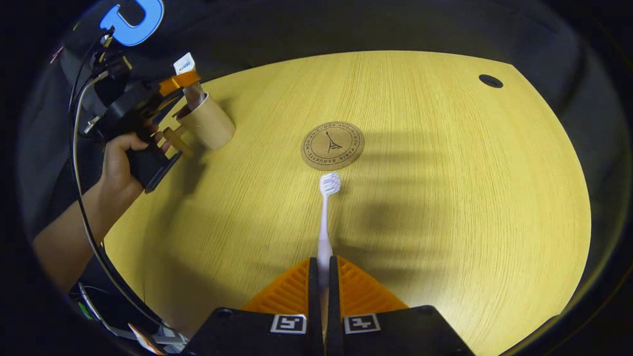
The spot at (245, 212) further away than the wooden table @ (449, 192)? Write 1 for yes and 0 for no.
1
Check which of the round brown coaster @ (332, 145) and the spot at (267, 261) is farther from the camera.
The round brown coaster @ (332, 145), by depth.
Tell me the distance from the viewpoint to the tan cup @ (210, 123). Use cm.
Around 32.1 centimeters.
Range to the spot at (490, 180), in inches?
7.9 inches from the camera.
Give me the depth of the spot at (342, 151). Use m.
Its depth is about 0.292 meters.
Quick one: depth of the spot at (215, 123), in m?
It's 0.331 meters away.
